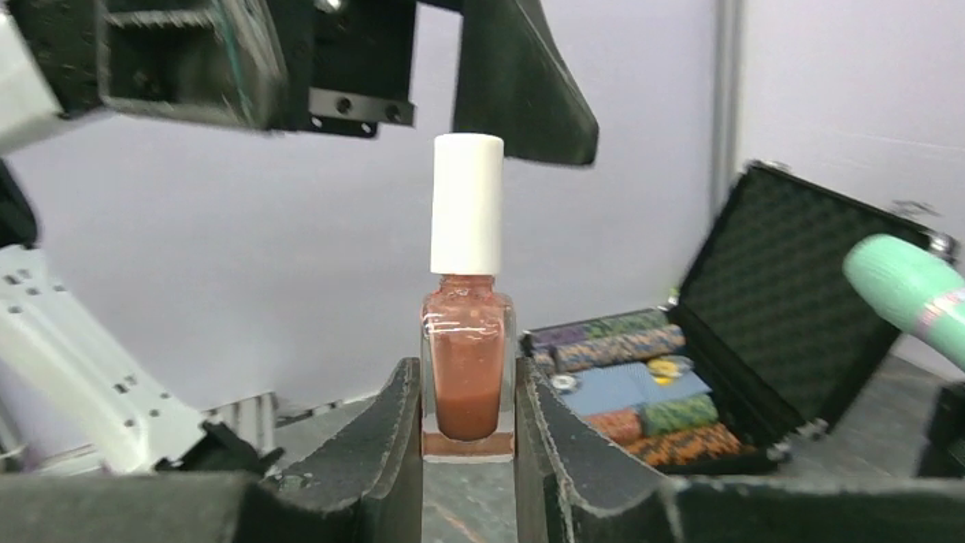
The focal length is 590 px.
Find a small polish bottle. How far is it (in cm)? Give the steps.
Pixel: (467, 313)
Opposite edges: (468, 134), (468, 457)
Span in the image = 457 - 134 = 323 px
Physical span ~ 6.8 cm
Distance from the camera = focal length * physical span / span in the image = 590 * 6.8 / 323 = 12.4 cm
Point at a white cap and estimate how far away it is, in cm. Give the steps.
Pixel: (467, 153)
Opposite edges: (465, 274), (469, 134)
Span in the image = sqrt((469 - 465)**2 + (274 - 134)**2) = 140 px
Physical span ~ 3.0 cm
Distance from the camera = focal length * physical span / span in the image = 590 * 3.0 / 140 = 12.6 cm
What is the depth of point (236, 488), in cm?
3.6
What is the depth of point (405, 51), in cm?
22.9
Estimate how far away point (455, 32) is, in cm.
70.5
